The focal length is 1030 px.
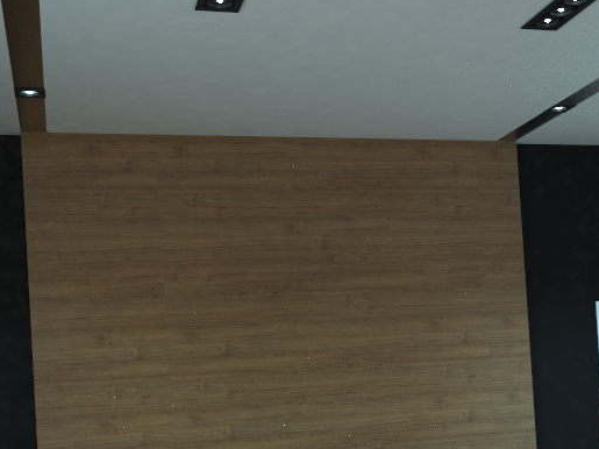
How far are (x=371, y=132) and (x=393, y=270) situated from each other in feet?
4.08

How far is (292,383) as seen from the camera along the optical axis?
29.4 ft

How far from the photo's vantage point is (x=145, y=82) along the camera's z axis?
7.64 metres

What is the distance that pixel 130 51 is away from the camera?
7.00 m

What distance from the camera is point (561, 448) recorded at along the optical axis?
9.53 meters

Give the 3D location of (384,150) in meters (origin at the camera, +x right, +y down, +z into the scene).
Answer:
(0.78, -0.67, 9.53)

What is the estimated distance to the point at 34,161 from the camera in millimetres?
8831

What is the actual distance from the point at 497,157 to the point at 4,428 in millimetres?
4999

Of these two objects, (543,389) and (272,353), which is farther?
(543,389)

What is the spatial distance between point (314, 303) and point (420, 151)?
1.74 meters

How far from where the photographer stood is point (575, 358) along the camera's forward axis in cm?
972

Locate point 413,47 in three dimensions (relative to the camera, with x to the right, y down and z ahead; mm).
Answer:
(771, -1181, 7076)

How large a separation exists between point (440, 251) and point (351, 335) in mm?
1161

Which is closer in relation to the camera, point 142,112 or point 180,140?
point 142,112

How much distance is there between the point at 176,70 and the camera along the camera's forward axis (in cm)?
740

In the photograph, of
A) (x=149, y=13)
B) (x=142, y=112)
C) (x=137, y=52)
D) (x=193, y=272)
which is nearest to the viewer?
(x=149, y=13)

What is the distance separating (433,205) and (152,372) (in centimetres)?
296

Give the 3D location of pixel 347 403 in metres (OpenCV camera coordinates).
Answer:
(0.41, 1.58, 9.05)

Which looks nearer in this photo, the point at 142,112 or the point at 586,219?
the point at 142,112

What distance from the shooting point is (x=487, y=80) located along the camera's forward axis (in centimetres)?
789

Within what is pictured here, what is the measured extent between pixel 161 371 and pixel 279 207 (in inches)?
69.5

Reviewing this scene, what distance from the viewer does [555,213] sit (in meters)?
9.92

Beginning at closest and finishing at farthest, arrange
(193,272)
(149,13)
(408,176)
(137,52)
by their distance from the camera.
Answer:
(149,13)
(137,52)
(193,272)
(408,176)
